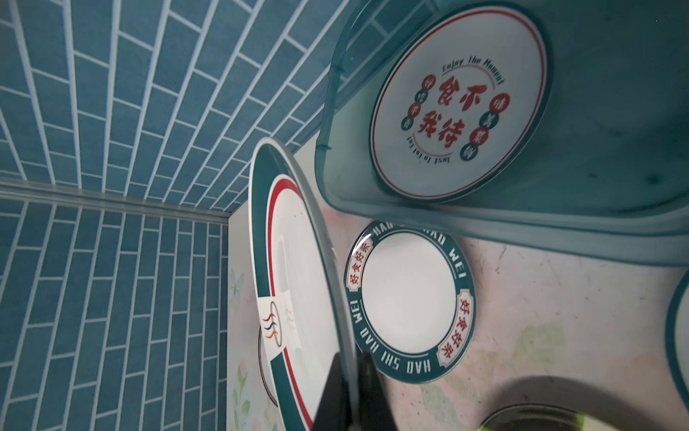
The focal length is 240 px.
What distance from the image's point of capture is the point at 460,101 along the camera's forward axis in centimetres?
27.0

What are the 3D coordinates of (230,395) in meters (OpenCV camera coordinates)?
(-0.317, 0.423, 0.642)

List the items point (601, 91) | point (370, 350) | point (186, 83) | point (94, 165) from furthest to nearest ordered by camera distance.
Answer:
point (94, 165), point (186, 83), point (370, 350), point (601, 91)

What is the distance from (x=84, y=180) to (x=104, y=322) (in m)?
0.317

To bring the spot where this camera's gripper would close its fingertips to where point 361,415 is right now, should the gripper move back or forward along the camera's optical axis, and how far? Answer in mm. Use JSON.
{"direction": "back", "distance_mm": 29}

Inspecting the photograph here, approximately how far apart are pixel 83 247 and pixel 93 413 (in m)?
0.350

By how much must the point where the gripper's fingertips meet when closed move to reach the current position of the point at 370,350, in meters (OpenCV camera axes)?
(0.028, 0.100, 0.215)

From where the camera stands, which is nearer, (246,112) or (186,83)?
(186,83)

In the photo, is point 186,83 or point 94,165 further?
point 94,165

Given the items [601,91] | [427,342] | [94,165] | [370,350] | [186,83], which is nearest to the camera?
[601,91]

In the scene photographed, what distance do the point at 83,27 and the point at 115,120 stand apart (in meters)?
0.165

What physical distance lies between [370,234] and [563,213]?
201 millimetres

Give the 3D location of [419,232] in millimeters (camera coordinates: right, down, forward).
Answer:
(83, 9, 288)

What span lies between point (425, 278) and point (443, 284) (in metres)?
0.023

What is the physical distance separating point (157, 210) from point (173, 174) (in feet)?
0.591

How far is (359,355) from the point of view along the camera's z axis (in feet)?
0.291

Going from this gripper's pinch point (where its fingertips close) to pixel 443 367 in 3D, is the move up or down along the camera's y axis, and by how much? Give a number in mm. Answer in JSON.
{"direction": "down", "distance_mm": 84}

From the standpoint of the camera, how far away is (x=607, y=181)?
18.9cm

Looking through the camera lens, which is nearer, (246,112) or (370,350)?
(370,350)

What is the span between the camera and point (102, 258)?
0.606m

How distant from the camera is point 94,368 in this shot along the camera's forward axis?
547 millimetres

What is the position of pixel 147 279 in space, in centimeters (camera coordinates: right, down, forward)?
(-54.8, 13.9, 65.6)

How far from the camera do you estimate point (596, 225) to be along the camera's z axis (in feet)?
0.627

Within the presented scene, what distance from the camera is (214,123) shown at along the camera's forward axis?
1.533 ft

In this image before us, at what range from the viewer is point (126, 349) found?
1.935 feet

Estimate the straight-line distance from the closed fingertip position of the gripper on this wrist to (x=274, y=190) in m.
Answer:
0.114

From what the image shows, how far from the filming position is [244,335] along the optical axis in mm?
616
